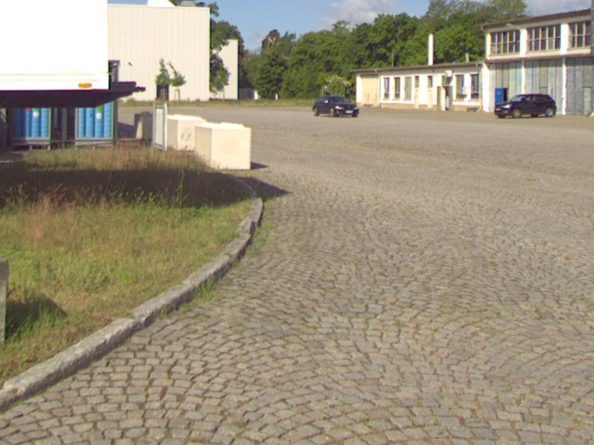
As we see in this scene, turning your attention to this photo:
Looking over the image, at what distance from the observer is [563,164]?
18576mm

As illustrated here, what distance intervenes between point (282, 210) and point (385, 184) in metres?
3.76

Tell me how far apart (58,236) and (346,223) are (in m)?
3.39

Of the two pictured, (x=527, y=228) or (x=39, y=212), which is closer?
(x=39, y=212)

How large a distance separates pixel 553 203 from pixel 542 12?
183 feet

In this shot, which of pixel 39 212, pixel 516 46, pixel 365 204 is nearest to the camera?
pixel 39 212

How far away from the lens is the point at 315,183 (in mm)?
13634

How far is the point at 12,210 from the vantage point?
7910 millimetres

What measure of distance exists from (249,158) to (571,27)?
49595 mm

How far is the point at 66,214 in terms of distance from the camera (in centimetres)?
827

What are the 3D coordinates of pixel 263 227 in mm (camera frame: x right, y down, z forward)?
(-365, 50, 8934)

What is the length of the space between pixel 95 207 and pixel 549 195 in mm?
7497

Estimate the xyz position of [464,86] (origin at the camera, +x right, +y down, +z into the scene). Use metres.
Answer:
(14.78, -11.62, 73.82)

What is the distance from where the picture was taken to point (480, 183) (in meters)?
14.3

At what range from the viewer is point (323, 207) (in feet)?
35.3

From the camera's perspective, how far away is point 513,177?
635 inches

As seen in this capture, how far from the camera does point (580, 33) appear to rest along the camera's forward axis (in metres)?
60.7

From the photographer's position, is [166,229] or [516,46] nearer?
[166,229]

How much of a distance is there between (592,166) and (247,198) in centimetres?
1065

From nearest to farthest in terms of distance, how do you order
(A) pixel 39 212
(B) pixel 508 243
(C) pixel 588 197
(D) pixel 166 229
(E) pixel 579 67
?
(A) pixel 39 212 → (D) pixel 166 229 → (B) pixel 508 243 → (C) pixel 588 197 → (E) pixel 579 67

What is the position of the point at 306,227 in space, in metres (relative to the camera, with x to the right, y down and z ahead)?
(0.08, 0.04, 9.08)

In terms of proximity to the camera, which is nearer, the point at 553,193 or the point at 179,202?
the point at 179,202

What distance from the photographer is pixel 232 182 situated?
12401 mm
